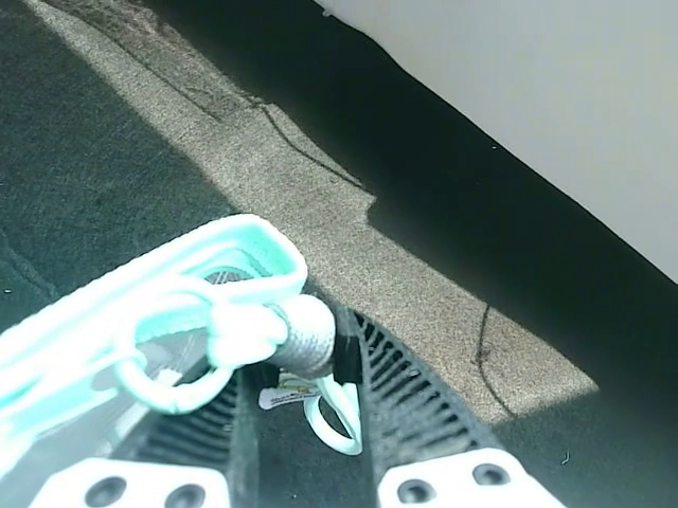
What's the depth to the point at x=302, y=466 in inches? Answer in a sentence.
I'd say 9.3 inches.
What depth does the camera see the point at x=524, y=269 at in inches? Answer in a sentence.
It's about 10.9 inches away.
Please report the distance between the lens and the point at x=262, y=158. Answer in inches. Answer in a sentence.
It's 10.7 inches away.
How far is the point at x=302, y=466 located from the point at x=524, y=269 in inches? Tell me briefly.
Around 6.4 inches.
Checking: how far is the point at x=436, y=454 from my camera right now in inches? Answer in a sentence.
I'd say 3.3 inches.
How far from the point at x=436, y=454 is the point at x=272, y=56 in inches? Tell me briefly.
Close to 10.3 inches.
